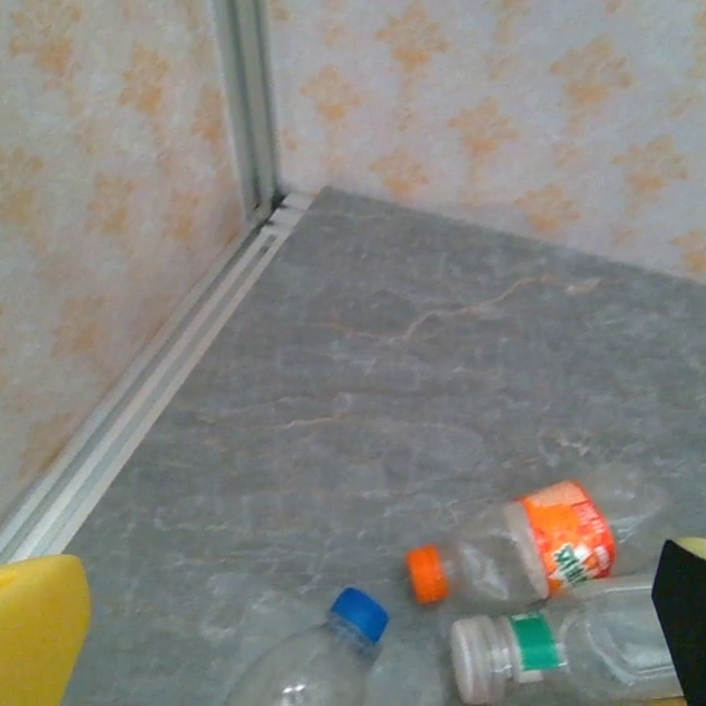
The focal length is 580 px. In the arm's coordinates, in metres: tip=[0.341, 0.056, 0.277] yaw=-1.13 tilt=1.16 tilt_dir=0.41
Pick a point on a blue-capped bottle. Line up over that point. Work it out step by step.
Blue-capped bottle: pixel (325, 659)
Where the gripper would land: below the image
Gap right in the image ≈ -0.008 m
Gap up in the image ≈ 0.044 m
Image right, in the arm's axes = (cos(yaw), sin(yaw)) = (cos(-1.13), sin(-1.13)) = (0.427, -0.904)
Image up, in the arm's axes = (-sin(yaw), cos(yaw)) = (0.904, 0.427)
Move = gap right × image right + gap up × image up = -0.008 × (0.427, -0.904) + 0.044 × (0.904, 0.427) = (0.036, 0.026) m
Goal = tip + move = (0.341, 0.056) + (0.036, 0.026) = (0.377, 0.082) m
Distance to move = √(0.036² + 0.026²) = 0.044 m
Lined up before the move (within 0.02 m)? 0.044 ≥ 0.02, so no
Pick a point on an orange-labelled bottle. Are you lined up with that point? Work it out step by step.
Orange-labelled bottle: pixel (564, 537)
Where the gripper would land: below the image
Gap right in the image ≈ 0.121 m
Gap up in the image ≈ 0.095 m
Image right, in the arm's axes = (cos(yaw), sin(yaw)) = (cos(-1.13), sin(-1.13)) = (0.427, -0.904)
Image up, in the arm's axes = (-sin(yaw), cos(yaw)) = (0.904, 0.427)
Move = gap right × image right + gap up × image up = 0.121 × (0.427, -0.904) + 0.095 × (0.904, 0.427) = (0.138, -0.069) m
Goal = tip + move = (0.341, 0.056) + (0.138, -0.069) = (0.479, -0.013) m
Distance to move = √(0.138² + (-0.069)²) = 0.154 m
Lined up (within 0.02 m)? 0.154 ≥ 0.02, so no
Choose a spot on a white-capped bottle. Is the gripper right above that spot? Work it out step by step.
White-capped bottle: pixel (561, 656)
Where the gripper would land: below the image
Gap right in the image ≈ 0.109 m
Gap up in the image ≈ 0.036 m
Image right, in the arm's axes = (cos(yaw), sin(yaw)) = (cos(-1.13), sin(-1.13)) = (0.427, -0.904)
Image up, in the arm's axes = (-sin(yaw), cos(yaw)) = (0.904, 0.427)
Move = gap right × image right + gap up × image up = 0.109 × (0.427, -0.904) + 0.036 × (0.904, 0.427) = (0.079, -0.083) m
Goal = tip + move = (0.341, 0.056) + (0.079, -0.083) = (0.420, -0.027) m
Distance to move = √(0.079² + (-0.083)²) = 0.115 m
Lined up (within 0.02 m)? 0.115 ≥ 0.02, so no
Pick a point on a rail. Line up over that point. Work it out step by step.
Rail: pixel (149, 419)
Where the gripper would land: below the image
Gap right in the image ≈ -0.145 m
Gap up in the image ≈ 0.202 m
Image right, in the arm's axes = (cos(yaw), sin(yaw)) = (cos(-1.13), sin(-1.13)) = (0.427, -0.904)
Image up, in the arm's axes = (-sin(yaw), cos(yaw)) = (0.904, 0.427)
Move = gap right × image right + gap up × image up = -0.145 × (0.427, -0.904) + 0.202 × (0.904, 0.427) = (0.121, 0.217) m
Goal = tip + move = (0.341, 0.056) + (0.121, 0.217) = (0.462, 0.273) m
Distance to move = √(0.121² + 0.217²) = 0.248 m
Lined up before the move (within 0.02 m)? 0.248 ≥ 0.02, so no
